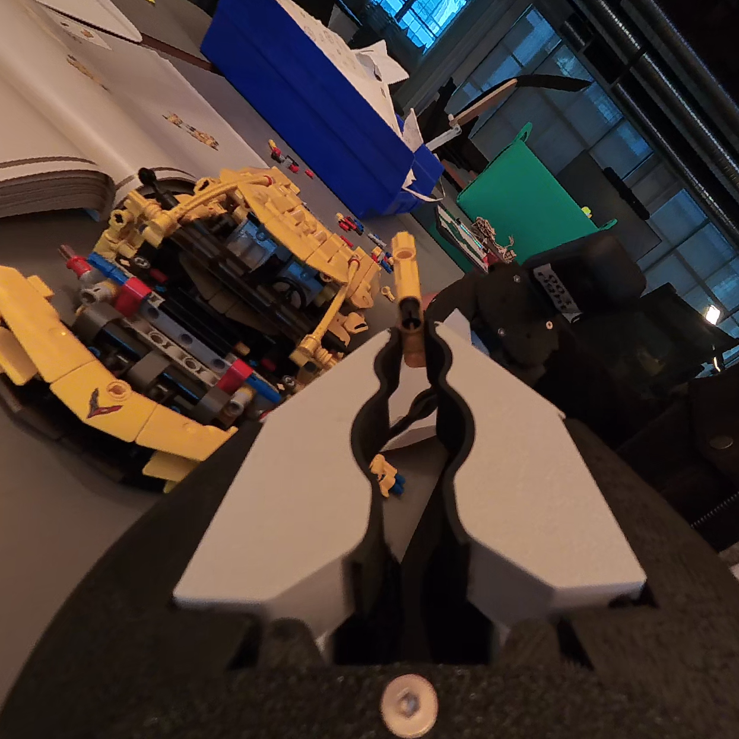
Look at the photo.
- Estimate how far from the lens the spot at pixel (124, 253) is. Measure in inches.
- 9.1 inches.
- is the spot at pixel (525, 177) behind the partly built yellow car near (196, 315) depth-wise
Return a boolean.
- True
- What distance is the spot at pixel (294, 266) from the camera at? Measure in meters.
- 0.277 meters.
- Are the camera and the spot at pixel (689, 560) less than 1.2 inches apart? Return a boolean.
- False
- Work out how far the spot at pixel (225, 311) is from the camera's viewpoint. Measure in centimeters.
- 20.9 centimeters.
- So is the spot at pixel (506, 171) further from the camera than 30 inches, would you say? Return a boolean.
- True
